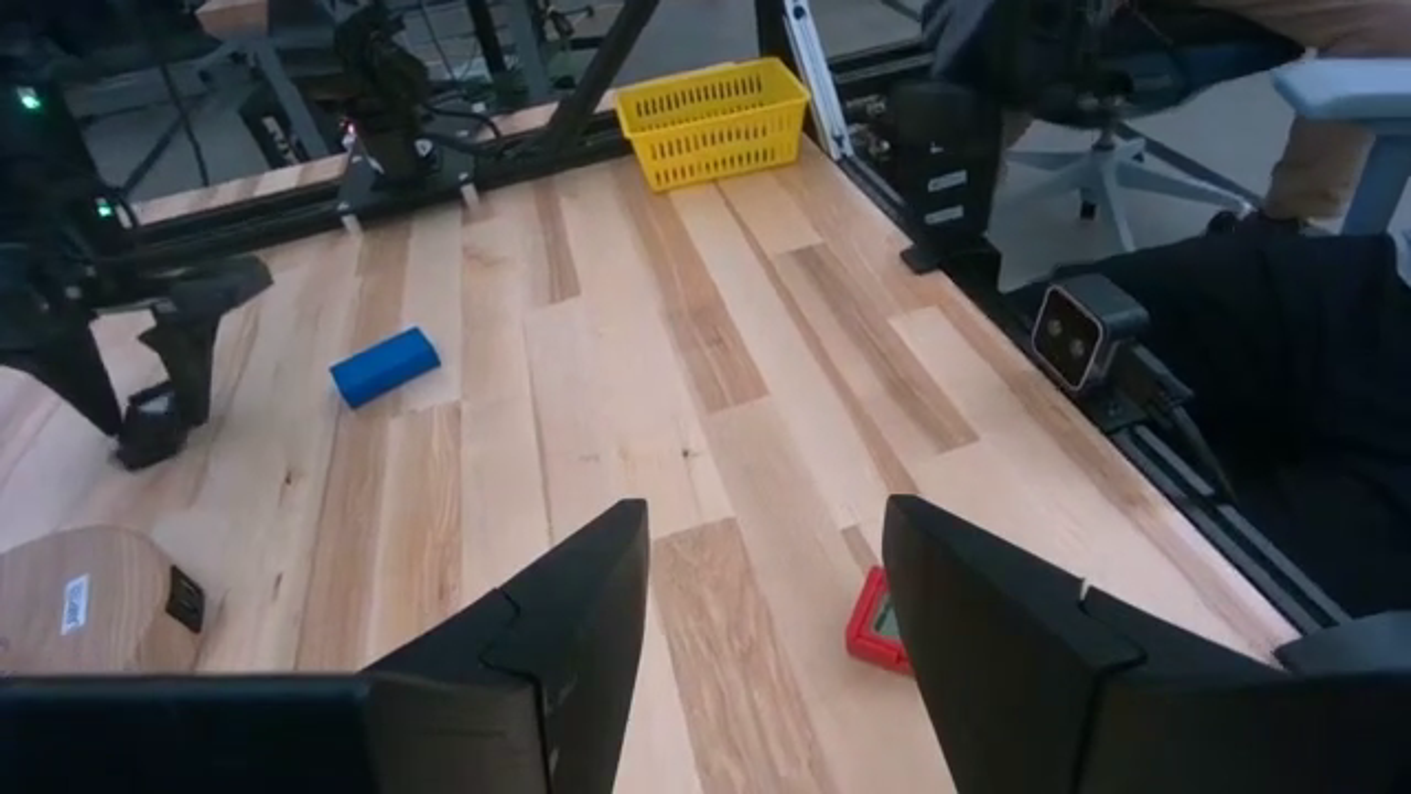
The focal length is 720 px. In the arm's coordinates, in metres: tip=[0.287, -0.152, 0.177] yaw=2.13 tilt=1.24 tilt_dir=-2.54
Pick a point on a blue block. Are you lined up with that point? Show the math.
Blue block: pixel (400, 360)
Spot straight below the gripper: below the image
Gap right in the image ≈ -0.231 m
Gap up in the image ≈ 0.300 m
Image right, in the arm's axes = (cos(yaw), sin(yaw)) = (cos(2.13), sin(2.13)) = (-0.531, 0.848)
Image up, in the arm's axes = (-sin(yaw), cos(yaw)) = (-0.848, -0.531)
Move = gap right × image right + gap up × image up = -0.231 × (-0.531, 0.848) + 0.300 × (-0.848, -0.531) = (-0.132, -0.355) m
Target = tip + move = (0.287, -0.152) + (-0.132, -0.355) = (0.155, -0.507) m
Distance to move = √((-0.132)² + (-0.355)²) = 0.379 m
Lined up (within 0.02 m)? 0.379 ≥ 0.02, so no
